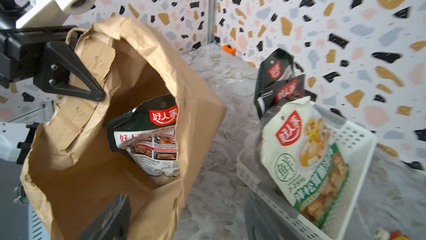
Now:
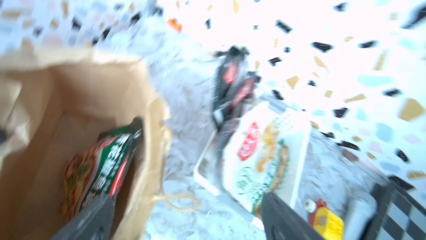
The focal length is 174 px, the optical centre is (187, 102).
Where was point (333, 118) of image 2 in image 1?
[416, 142]
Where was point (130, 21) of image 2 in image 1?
[192, 48]
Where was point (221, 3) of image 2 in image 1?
[272, 27]
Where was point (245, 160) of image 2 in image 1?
[285, 145]
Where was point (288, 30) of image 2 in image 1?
[344, 43]
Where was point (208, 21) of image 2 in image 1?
[260, 44]
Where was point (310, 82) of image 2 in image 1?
[377, 97]
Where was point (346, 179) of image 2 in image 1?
out of view
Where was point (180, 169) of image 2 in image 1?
[223, 164]
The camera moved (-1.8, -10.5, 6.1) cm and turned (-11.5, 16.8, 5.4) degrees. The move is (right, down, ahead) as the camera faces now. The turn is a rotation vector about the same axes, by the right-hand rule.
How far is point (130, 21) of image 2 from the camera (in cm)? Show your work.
Same point in image 1: (192, 48)
Lens distortion: small, but non-square pixels can throw off triangulation
Estimated depth ≈ 75.3 cm
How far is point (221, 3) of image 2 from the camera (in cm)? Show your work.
Same point in image 1: (272, 27)
Lens distortion: small, but non-square pixels can throw off triangulation
Estimated depth ≈ 57.2 cm
